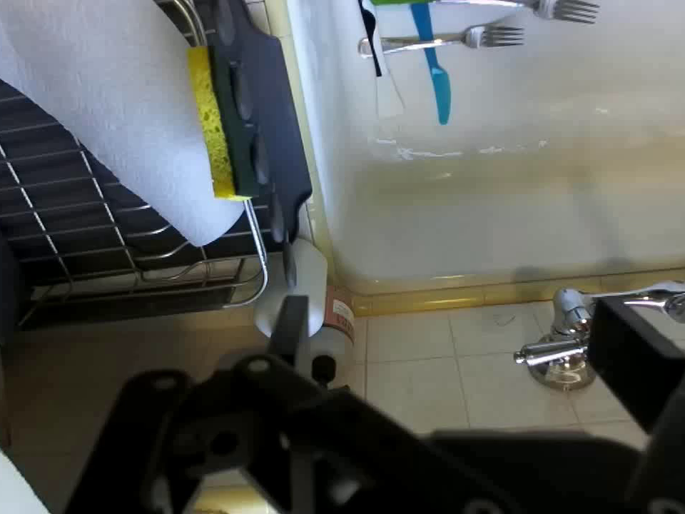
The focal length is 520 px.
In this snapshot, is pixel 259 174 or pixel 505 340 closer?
pixel 259 174

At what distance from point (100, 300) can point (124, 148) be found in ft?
0.717

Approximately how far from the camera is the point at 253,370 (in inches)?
4.45

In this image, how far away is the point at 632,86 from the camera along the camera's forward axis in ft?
2.325

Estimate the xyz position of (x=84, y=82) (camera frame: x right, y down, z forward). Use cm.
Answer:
(-22.5, -15.2, 46.0)

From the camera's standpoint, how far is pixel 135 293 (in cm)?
62.4

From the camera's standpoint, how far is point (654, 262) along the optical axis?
67.0cm

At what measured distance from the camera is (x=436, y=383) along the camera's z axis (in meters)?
0.606

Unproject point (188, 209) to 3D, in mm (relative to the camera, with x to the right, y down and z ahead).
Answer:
(-156, -48, 532)

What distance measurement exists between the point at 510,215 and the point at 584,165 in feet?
0.454

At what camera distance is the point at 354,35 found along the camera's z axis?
2.242 feet

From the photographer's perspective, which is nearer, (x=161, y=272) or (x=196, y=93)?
(x=196, y=93)

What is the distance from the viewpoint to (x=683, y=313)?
506 millimetres

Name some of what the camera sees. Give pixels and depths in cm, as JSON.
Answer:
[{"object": "dish rack", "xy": [279, 93], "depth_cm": 54.4}, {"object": "yellow-and-green sponge", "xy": [212, 128], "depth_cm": 40.3}, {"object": "tiled wall", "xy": [409, 379], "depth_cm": 61.8}, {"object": "brownish label", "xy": [339, 318], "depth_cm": 62.9}, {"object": "forks", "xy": [474, 36], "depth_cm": 68.5}]

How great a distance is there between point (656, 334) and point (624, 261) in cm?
61.4

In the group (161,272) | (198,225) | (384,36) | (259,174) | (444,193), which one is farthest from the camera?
(444,193)

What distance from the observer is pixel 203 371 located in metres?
0.675

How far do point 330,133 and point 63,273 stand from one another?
371 millimetres
